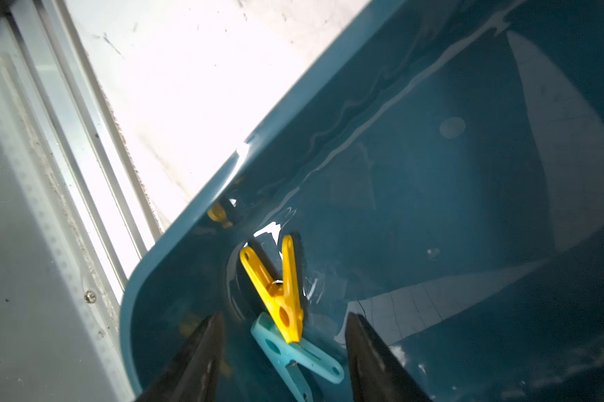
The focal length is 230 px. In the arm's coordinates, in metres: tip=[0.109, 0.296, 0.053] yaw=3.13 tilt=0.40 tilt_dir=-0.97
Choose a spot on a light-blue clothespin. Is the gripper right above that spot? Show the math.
Light-blue clothespin: pixel (295, 354)
Going straight down, the gripper lands at: (303, 280)
Gap right in the picture ≈ -0.002 m
Gap up in the picture ≈ -0.037 m
Picture right, in the arm's axes = (cos(yaw), sin(yaw)) = (cos(3.13), sin(3.13)) = (-1.000, 0.012)
Picture up, in the arm's axes = (-sin(yaw), cos(yaw)) = (-0.012, -1.000)
Move = gap right × picture right + gap up × picture up = -0.002 × (-1.000, 0.012) + (-0.037) × (-0.012, -1.000) = (0.002, 0.037) m
New position = tip + move = (0.109, 0.296) + (0.002, 0.037) = (0.111, 0.333) m
Length of the move = √(0.002² + 0.037²) = 0.037 m
Lined up (within 0.02 m)? 0.037 ≥ 0.02, so no
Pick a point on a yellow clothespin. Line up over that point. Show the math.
Yellow clothespin: pixel (277, 293)
Going straight down, the gripper lands at: (303, 280)
Gap right in the picture ≈ -0.013 m
Gap up in the picture ≈ -0.006 m
Picture right, in the arm's axes = (cos(yaw), sin(yaw)) = (cos(3.13), sin(3.13)) = (-1.000, 0.012)
Picture up, in the arm's axes = (-sin(yaw), cos(yaw)) = (-0.012, -1.000)
Move = gap right × picture right + gap up × picture up = -0.013 × (-1.000, 0.012) + (-0.006) × (-0.012, -1.000) = (0.013, 0.006) m
New position = tip + move = (0.109, 0.296) + (0.013, 0.006) = (0.122, 0.302) m
Length of the move = √(0.013² + 0.006²) = 0.014 m
Lined up before moving (within 0.02 m)? 0.014 < 0.02, so yes
